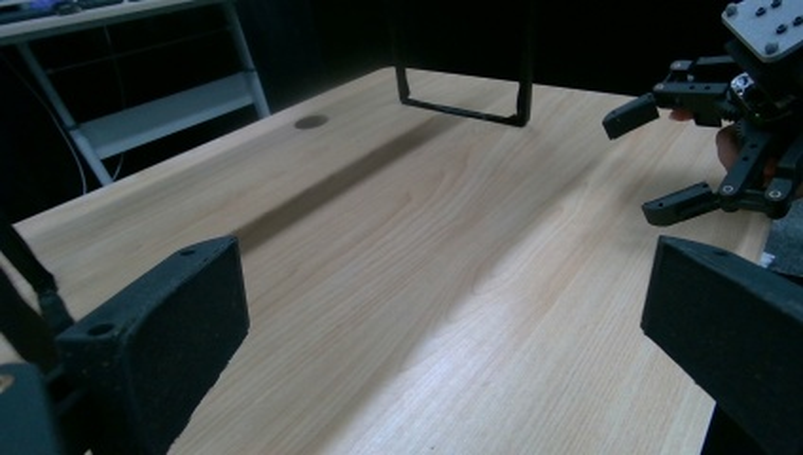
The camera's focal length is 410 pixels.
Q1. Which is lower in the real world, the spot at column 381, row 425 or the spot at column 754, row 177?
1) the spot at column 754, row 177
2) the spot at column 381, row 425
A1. 2

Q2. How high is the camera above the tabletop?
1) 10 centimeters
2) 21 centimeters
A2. 2

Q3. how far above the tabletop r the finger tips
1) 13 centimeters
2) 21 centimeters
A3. 1

